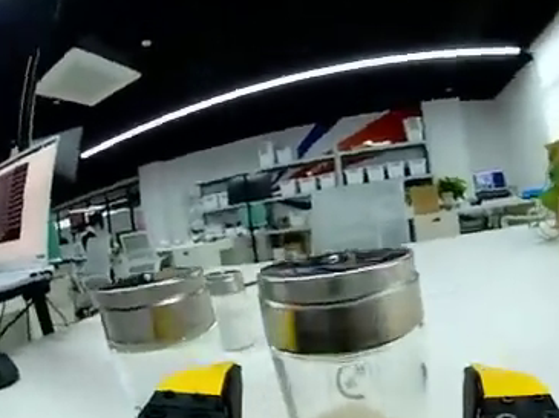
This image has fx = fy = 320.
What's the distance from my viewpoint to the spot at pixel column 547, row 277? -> 33.0 centimetres from the camera.
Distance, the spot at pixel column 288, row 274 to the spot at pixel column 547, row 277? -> It comes to 44.4 centimetres.
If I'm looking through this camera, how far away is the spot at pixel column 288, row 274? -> That's 9.2 centimetres.
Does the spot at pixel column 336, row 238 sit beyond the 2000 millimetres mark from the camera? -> No.
